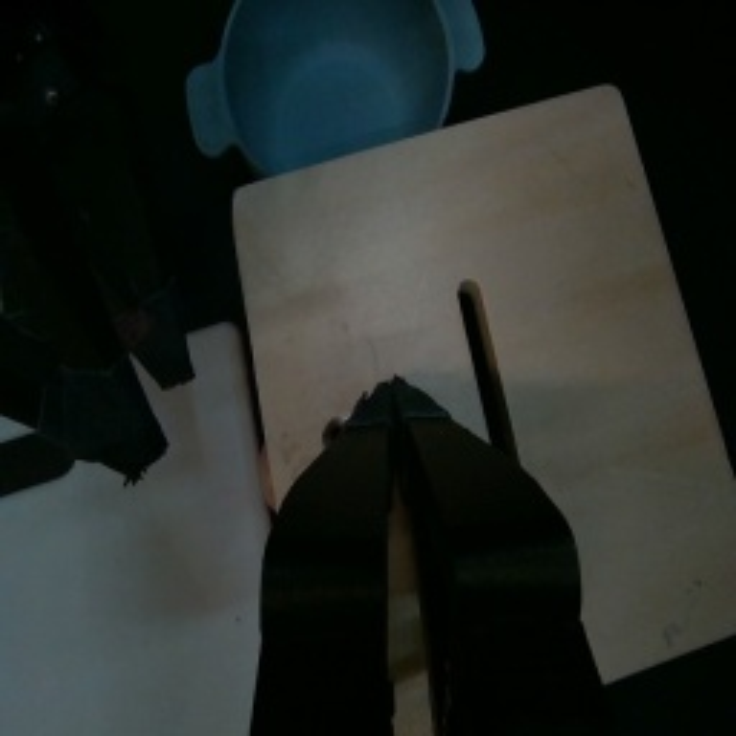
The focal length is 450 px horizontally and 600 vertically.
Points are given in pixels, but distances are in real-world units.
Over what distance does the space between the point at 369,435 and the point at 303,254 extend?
0.059 metres

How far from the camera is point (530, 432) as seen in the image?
142 millimetres

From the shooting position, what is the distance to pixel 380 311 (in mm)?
145

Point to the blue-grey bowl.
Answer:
[326, 81]

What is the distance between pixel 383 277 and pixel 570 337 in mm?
63

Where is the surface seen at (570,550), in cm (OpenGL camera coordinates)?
(3.3, -2.2, -7.2)

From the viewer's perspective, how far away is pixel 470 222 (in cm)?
14.9

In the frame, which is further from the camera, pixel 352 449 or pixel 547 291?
pixel 547 291

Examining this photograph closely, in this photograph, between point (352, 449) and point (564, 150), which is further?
point (564, 150)

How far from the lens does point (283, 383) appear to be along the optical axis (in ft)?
0.463

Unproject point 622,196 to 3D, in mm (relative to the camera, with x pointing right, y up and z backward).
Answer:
(88, 44, -152)

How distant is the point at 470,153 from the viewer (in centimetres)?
15.2

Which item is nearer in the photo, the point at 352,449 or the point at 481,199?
the point at 352,449

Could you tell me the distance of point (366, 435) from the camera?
10.8 cm

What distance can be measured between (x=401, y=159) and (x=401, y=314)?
40 mm

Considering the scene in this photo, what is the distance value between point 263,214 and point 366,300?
4.0 cm

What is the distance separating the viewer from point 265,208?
5.81 inches

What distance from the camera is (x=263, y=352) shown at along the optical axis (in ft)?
0.467
